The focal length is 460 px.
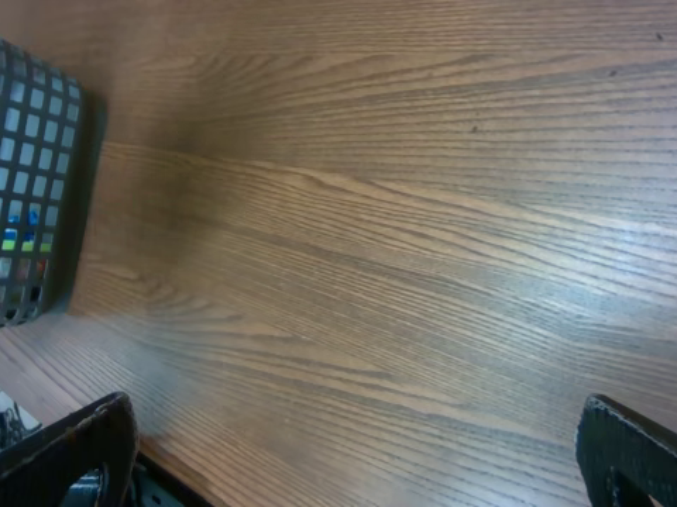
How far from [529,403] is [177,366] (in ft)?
1.291

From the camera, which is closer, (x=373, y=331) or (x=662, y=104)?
(x=662, y=104)

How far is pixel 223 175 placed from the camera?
0.531 metres

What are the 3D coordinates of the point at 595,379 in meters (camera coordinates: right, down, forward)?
(0.181, 0.089, 0.313)

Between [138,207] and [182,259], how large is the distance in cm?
11.7

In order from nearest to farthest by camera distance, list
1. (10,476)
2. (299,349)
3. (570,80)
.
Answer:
1. (10,476)
2. (570,80)
3. (299,349)

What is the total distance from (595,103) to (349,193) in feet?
0.713

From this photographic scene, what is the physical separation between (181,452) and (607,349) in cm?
45.6

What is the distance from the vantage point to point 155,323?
0.572 m

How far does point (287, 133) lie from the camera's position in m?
0.487

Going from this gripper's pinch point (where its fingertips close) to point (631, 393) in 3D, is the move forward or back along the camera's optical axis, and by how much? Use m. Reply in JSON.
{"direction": "forward", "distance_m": 0.206}

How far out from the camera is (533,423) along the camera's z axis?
33.2cm

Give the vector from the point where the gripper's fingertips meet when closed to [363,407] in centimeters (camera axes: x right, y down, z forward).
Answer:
(1.9, 10.4, 31.4)

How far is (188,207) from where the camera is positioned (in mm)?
559

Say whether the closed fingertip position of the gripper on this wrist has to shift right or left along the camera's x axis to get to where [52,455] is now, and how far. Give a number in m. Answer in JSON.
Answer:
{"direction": "left", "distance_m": 0.047}

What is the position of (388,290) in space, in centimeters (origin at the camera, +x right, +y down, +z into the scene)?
(4.5, 3.3, 40.7)

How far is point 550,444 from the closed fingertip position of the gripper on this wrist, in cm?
29.4

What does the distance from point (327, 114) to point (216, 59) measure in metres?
0.195

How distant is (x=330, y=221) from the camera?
44.6 cm

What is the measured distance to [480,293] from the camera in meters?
0.362

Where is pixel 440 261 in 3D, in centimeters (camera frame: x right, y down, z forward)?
(8.6, 0.6, 38.3)

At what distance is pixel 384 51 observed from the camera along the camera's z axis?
432 millimetres

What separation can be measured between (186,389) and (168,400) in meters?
0.036

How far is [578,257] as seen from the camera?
1.072 feet

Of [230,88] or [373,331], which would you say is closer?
[373,331]

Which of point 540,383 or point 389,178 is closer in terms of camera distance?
point 540,383

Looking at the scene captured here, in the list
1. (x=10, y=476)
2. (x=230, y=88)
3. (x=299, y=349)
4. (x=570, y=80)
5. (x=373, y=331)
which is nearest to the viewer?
(x=10, y=476)
